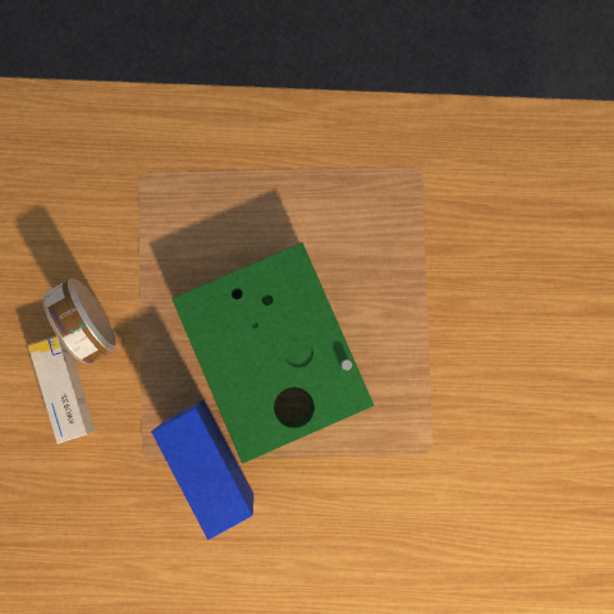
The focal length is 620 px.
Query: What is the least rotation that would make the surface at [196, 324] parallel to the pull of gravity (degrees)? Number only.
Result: 90
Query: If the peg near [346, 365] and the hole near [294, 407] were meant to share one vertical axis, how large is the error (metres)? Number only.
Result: 0.067
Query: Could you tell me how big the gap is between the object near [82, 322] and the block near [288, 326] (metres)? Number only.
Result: 0.073
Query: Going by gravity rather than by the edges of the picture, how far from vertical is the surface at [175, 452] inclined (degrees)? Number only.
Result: 90
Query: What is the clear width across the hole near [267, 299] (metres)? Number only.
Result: 0.011
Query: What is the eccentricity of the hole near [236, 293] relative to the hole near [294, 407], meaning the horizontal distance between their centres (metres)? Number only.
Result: 0.128
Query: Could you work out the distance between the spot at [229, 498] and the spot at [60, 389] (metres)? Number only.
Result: 0.208
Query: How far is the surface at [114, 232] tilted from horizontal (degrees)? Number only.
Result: 0
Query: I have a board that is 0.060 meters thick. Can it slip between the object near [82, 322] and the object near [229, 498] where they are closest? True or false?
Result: True
